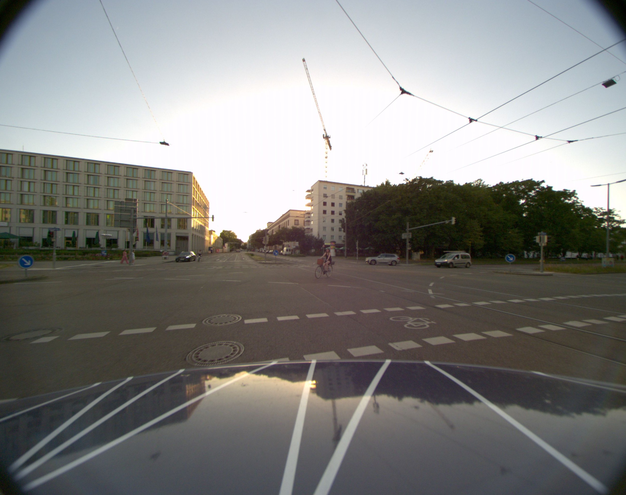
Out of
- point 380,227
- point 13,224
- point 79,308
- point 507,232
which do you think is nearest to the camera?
point 79,308

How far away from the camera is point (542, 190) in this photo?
158 ft

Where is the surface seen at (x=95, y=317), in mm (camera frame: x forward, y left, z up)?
(5469, 5444, -1673)

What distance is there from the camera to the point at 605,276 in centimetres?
1732

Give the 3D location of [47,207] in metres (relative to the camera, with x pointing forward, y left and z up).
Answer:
(50.58, 61.33, 9.66)

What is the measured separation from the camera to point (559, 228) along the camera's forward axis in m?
53.7

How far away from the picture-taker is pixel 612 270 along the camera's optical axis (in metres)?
20.2

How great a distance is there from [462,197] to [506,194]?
19964 millimetres

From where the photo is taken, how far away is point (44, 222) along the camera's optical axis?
50.6m

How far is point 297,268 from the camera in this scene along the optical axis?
63.2 feet

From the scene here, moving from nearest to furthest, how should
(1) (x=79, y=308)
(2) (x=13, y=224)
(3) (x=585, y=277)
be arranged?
1. (1) (x=79, y=308)
2. (3) (x=585, y=277)
3. (2) (x=13, y=224)

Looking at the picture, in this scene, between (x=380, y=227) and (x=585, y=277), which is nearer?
(x=585, y=277)

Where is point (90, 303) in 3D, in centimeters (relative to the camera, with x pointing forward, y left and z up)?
(677, 688, -166)

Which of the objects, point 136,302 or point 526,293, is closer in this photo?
point 136,302

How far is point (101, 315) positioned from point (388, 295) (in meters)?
8.91

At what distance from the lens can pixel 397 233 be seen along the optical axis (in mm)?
37072

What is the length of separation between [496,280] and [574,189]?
67.4 meters

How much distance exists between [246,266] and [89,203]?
2341 inches

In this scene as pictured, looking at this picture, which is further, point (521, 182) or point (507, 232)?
point (521, 182)

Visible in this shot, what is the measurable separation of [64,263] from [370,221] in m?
39.9

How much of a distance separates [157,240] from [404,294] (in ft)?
196

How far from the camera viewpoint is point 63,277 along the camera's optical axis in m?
12.6

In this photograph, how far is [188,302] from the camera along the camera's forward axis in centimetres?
689
